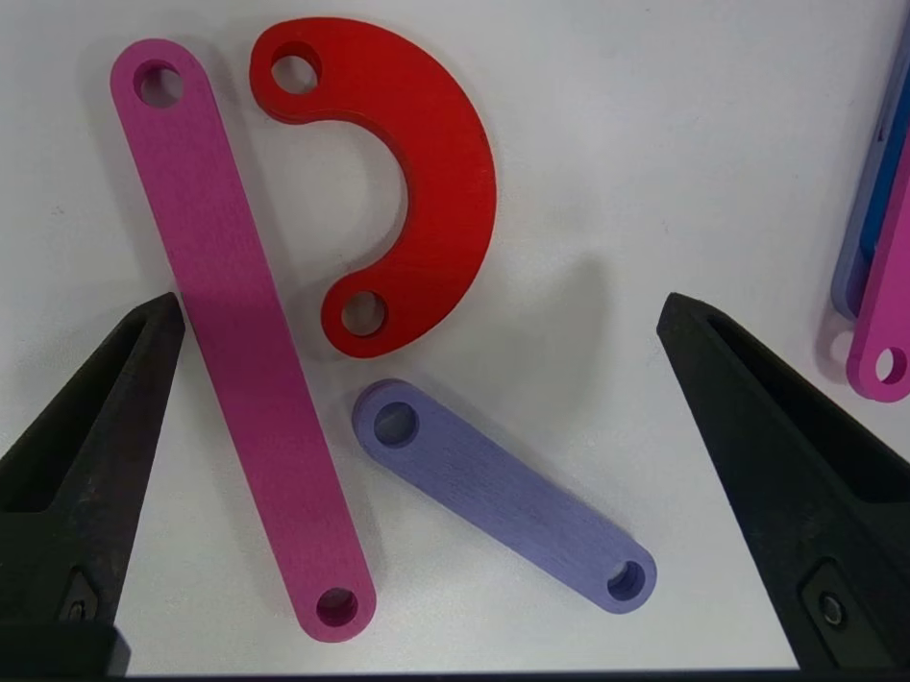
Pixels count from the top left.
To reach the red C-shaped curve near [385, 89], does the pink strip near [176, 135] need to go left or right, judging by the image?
right

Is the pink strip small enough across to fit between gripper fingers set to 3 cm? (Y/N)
Y

